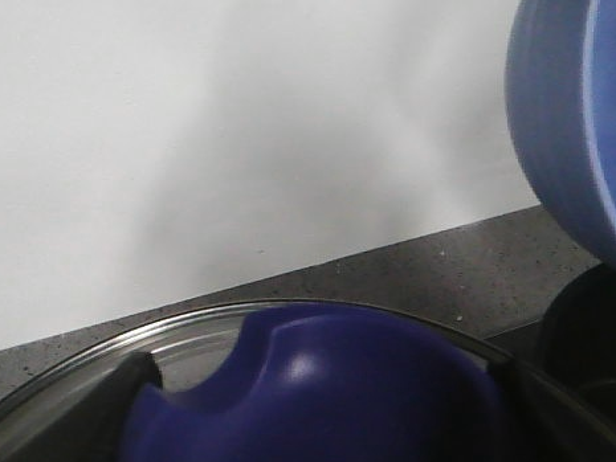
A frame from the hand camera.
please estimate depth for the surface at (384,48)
370 mm.
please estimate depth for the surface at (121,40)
311 mm.
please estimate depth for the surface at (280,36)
340 mm.
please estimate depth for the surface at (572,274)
468 mm.
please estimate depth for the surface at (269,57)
346 mm.
